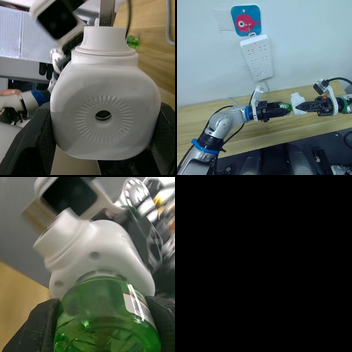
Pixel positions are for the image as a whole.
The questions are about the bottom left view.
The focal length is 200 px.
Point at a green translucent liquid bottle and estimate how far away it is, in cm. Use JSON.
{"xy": [106, 336], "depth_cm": 7.6}
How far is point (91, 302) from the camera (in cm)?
8.0
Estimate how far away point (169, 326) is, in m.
0.072
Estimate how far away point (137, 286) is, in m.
0.107
